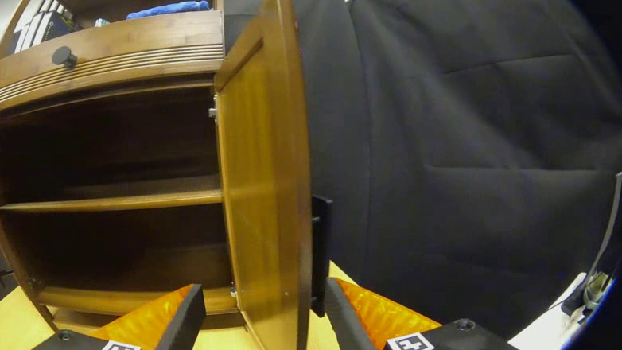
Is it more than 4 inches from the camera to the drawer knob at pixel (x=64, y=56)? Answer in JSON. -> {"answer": true}
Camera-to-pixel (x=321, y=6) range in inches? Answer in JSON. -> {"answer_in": 41.9}
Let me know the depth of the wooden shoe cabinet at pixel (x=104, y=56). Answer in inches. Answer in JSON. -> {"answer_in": 11.7}
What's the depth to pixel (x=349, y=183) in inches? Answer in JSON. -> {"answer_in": 46.5}
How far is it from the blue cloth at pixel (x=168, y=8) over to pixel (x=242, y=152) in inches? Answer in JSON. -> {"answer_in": 16.9}
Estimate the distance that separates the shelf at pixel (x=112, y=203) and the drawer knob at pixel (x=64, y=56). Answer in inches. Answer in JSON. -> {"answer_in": 13.1}
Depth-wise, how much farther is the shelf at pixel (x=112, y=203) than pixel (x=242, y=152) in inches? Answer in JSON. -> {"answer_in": 2.6}
